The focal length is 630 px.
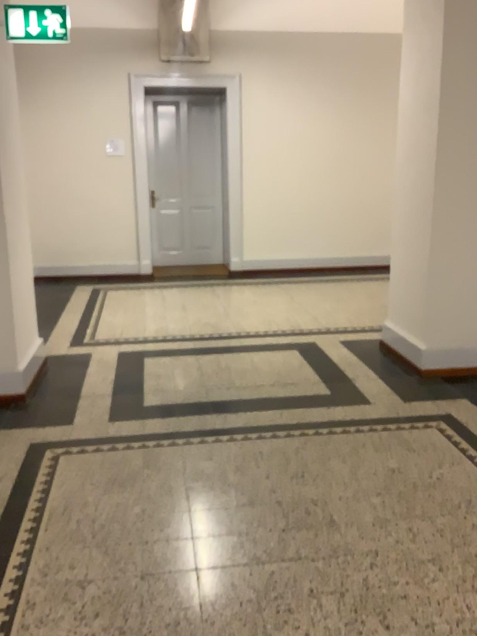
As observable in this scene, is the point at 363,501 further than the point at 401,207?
No

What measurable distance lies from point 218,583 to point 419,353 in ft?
8.40

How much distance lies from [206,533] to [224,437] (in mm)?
904

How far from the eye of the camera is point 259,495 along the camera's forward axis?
284 centimetres

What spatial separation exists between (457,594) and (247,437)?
1449 mm

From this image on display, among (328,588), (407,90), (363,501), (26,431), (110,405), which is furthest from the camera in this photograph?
(407,90)

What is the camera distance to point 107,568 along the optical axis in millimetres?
2359

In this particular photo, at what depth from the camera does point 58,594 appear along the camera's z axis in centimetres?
223

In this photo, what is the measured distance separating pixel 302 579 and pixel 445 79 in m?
3.09

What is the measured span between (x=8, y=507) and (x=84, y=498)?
0.32 metres

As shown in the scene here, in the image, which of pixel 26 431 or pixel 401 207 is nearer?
pixel 26 431

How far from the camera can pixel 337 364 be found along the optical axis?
4568mm

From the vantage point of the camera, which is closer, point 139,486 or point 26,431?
point 139,486

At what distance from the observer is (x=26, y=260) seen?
13.7ft

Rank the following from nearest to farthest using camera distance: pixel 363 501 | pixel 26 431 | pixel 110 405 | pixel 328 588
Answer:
pixel 328 588 → pixel 363 501 → pixel 26 431 → pixel 110 405

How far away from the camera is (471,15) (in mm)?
3819

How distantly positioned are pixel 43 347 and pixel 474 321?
307cm

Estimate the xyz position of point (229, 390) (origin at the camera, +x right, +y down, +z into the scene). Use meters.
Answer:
(-0.06, 0.47, 4.09)

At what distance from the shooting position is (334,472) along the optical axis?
3.05 meters

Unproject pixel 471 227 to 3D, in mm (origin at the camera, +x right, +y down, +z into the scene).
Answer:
(1551, -599, 4140)

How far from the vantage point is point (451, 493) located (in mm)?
2855

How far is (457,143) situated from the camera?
399 cm

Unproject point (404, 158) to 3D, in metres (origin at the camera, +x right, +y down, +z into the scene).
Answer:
(1.16, -1.12, 4.35)
